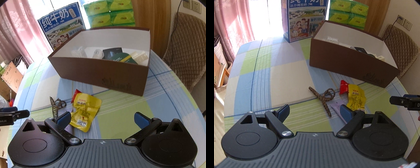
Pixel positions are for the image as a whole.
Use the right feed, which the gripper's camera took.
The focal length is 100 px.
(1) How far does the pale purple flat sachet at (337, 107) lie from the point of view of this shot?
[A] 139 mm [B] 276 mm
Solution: [B]
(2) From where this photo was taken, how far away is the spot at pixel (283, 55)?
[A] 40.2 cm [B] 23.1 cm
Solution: [A]
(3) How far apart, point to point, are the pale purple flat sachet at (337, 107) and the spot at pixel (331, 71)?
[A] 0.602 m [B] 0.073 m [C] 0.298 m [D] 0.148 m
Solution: [D]
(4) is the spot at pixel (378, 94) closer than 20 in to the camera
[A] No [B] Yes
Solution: [B]
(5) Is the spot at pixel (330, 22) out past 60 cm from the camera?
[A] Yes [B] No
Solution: [B]
